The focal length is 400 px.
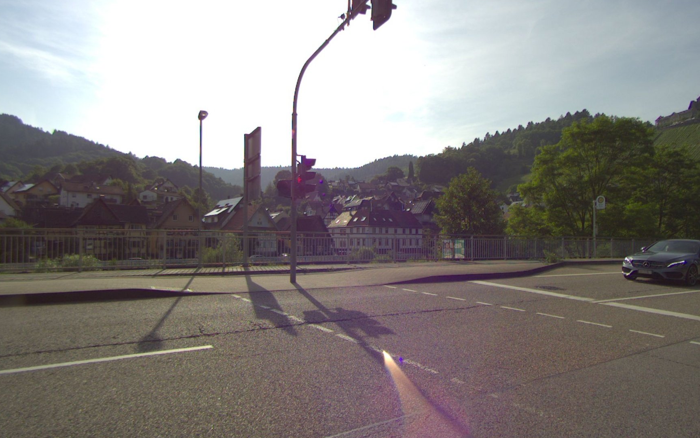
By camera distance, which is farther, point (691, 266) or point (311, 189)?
point (691, 266)

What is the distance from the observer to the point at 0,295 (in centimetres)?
704

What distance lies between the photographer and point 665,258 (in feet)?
43.5

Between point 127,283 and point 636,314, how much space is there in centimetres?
1016

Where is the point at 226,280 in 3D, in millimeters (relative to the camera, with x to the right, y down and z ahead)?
(-3267, 1550, 10403)

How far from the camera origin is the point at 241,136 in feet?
46.3

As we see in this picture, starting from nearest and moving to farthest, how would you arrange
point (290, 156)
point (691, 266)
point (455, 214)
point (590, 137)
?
point (290, 156), point (691, 266), point (455, 214), point (590, 137)

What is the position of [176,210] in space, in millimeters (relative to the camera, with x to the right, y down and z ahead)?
(-32401, -1569, 73454)

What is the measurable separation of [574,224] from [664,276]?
2078 centimetres

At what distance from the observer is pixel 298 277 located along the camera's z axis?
11.3 meters

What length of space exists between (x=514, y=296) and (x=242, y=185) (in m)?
9.41

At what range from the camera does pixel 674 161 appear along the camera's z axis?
37.7 meters

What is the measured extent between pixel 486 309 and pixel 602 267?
12796mm

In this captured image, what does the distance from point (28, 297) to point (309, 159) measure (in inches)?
270

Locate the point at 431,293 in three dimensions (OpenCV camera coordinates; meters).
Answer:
(1.89, 1.67, 9.30)

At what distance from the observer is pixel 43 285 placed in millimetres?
8097

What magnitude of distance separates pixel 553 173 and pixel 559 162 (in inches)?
38.1

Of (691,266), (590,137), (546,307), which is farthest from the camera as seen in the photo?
(590,137)

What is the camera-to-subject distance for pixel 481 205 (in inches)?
1052

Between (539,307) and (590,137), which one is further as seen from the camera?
(590,137)

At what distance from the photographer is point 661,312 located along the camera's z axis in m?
7.73

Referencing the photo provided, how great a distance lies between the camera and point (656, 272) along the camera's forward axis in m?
13.6

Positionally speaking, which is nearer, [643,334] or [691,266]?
[643,334]
